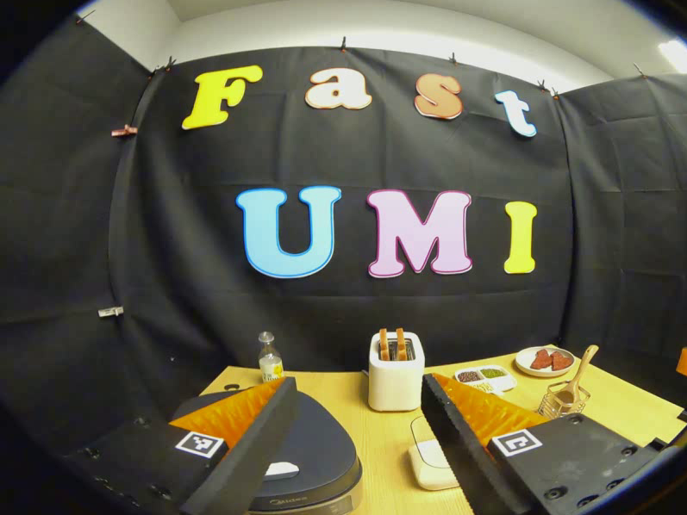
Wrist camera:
Is point [409, 379] at a shallower depth than point [365, 350]? yes
Guess how far point [202, 356] is from the lens. 0.792 m or so.
Of point [399, 396] and point [195, 108], which is a longer way from the camera? Point [195, 108] is farther.
depth from camera for point [422, 168] I'd say 0.835 m.
